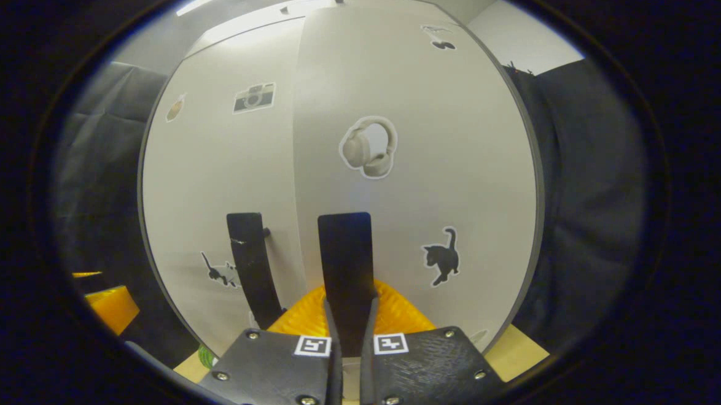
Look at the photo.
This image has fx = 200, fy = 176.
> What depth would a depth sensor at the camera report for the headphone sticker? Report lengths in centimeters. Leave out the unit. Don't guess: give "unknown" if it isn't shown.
14.3
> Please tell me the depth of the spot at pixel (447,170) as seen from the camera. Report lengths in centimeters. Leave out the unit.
14.6
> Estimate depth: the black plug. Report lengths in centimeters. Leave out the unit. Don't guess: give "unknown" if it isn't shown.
unknown
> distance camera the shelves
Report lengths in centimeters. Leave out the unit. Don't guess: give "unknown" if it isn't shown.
unknown
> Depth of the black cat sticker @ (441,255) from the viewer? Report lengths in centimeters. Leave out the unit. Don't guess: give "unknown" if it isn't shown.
14.9
